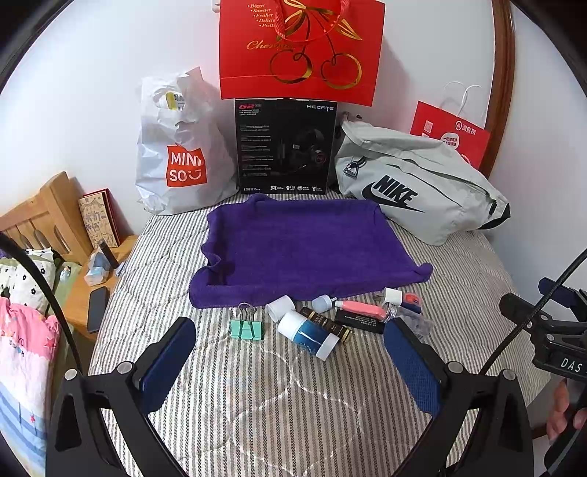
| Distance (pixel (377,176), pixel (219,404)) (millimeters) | 484 |
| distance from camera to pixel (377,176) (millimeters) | 429 |
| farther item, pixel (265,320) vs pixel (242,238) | pixel (242,238) |
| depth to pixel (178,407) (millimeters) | 204 |
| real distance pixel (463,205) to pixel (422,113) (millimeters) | 271 |
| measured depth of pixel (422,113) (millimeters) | 409 |
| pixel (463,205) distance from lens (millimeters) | 331 |
